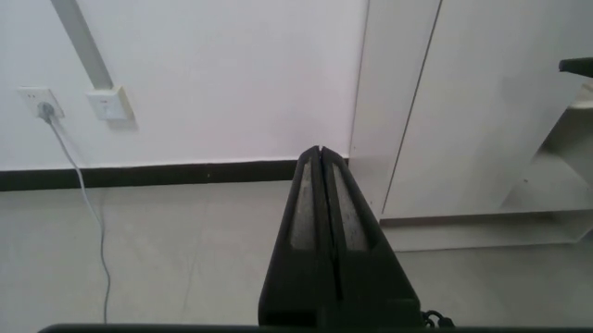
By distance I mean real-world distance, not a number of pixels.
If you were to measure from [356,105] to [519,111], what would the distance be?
0.959 feet

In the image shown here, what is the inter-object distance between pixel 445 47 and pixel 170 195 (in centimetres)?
64.3

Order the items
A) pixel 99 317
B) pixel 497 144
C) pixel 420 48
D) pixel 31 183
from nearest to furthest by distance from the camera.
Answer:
pixel 420 48 → pixel 497 144 → pixel 99 317 → pixel 31 183

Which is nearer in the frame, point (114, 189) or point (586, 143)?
point (586, 143)

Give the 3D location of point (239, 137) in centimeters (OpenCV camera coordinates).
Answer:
(-12.2, -7.4, 67.7)

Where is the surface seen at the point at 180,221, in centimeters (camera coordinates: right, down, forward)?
(-25.7, 11.6, 68.0)

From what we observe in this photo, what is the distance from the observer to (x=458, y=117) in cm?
39.7

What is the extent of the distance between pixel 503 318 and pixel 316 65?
58.9 cm

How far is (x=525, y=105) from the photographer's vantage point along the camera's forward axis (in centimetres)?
39.4

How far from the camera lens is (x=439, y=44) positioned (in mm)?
328

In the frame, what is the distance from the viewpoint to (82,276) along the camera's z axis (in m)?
0.599

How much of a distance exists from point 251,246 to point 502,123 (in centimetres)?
49.8

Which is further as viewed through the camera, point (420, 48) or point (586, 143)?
point (586, 143)

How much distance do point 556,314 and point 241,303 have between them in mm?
589

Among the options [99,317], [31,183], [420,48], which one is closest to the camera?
[420,48]

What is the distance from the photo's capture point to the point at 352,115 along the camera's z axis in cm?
65.9

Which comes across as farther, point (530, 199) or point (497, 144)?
point (530, 199)

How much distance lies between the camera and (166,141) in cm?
67.0

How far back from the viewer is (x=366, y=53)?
1.787 ft

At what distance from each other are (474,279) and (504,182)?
22.5cm

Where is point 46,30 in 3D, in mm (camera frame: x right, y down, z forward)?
(-425, -240, 514)

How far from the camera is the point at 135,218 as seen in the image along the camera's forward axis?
685mm

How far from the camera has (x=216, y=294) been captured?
57.4 centimetres
